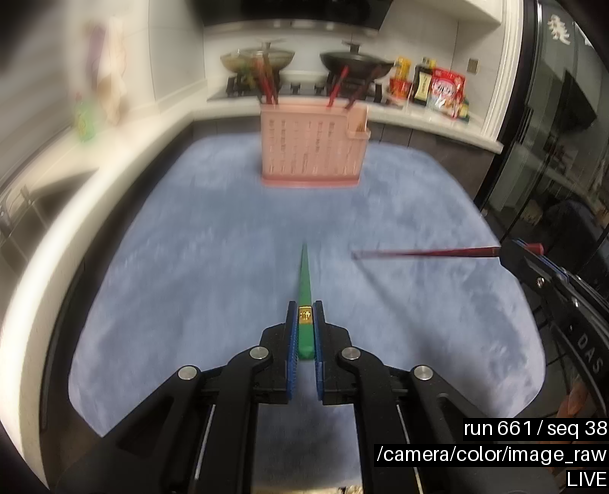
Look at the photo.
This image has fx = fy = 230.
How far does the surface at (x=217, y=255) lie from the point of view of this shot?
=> 29.3 cm
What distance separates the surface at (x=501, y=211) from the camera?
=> 104.7 cm
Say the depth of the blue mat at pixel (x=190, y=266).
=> 27.7 cm
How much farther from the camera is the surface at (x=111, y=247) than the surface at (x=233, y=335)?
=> 11.2 cm
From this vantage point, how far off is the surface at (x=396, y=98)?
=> 93.1 cm
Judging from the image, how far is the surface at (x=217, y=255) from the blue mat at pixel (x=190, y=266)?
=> 3.9 cm
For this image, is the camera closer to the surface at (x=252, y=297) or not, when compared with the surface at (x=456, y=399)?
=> no
